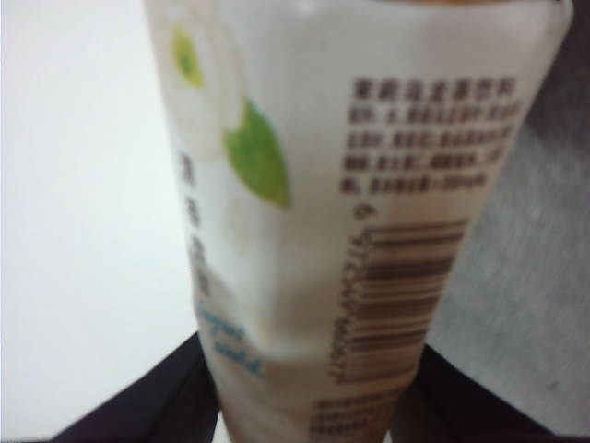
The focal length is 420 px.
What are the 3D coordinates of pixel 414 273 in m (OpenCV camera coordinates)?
(0.018, 0.008, 0.066)

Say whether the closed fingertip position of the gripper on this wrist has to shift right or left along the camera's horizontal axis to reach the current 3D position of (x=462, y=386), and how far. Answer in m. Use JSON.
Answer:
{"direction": "right", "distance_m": 0.029}

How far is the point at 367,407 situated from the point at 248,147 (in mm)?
57

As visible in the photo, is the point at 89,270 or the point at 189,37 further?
the point at 89,270

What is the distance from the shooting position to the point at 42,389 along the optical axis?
0.527 m

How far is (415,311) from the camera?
0.238 ft

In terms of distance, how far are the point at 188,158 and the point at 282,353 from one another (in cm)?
3.7

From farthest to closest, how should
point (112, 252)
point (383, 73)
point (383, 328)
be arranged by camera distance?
point (112, 252)
point (383, 328)
point (383, 73)

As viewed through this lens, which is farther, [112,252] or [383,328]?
[112,252]

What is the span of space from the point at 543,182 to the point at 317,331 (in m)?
0.172

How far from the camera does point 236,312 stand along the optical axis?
73mm

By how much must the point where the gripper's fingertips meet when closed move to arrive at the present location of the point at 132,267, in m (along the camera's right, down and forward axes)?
(-0.190, 0.020, 0.344)

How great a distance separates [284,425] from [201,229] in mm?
45

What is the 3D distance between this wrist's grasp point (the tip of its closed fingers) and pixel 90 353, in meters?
0.479

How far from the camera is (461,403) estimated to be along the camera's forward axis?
7.5 centimetres

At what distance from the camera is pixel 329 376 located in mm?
75

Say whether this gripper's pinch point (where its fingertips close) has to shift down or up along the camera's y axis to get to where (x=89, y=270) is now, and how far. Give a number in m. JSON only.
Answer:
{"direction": "down", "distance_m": 0.025}

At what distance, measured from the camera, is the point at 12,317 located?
0.502 metres

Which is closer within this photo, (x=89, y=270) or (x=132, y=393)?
(x=132, y=393)

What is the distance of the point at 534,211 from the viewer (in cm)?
20.8

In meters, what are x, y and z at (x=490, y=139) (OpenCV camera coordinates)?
(0.025, -0.011, 0.056)

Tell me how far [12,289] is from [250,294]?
1.768 feet

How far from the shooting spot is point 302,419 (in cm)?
8.2

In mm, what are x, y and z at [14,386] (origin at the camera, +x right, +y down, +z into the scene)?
(-365, 208, 531)

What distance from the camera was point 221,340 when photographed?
0.080 metres

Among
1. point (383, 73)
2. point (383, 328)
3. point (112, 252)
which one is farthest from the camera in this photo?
point (112, 252)

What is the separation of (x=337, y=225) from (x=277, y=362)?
32 millimetres
